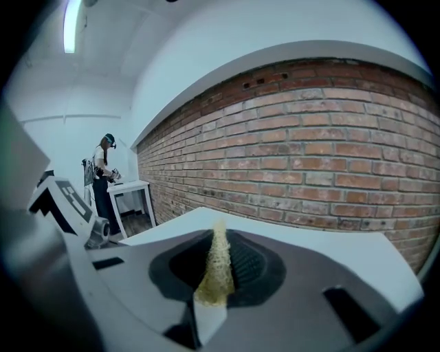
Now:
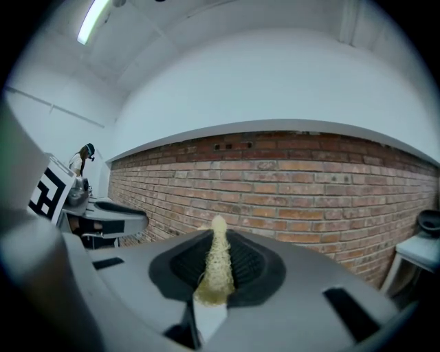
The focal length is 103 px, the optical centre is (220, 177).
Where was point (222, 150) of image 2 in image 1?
[253, 86]
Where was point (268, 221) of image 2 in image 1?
[325, 159]
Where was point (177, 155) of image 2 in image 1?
[200, 109]
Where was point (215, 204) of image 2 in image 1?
[256, 148]
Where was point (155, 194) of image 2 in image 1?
[184, 157]
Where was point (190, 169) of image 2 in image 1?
[219, 117]
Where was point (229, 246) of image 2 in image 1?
on the gripper
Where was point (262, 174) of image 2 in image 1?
[309, 103]
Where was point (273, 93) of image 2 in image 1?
out of view
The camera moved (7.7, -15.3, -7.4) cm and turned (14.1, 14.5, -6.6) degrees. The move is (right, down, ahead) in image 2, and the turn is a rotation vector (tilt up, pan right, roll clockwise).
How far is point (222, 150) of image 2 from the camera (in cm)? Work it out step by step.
In image 1: (253, 86)
Lens distortion: too large to triangulate
Depth ≈ 60.3 cm
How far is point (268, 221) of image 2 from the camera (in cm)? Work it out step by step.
In image 1: (325, 159)
Lens distortion: too large to triangulate
Depth ≈ 45.5 cm
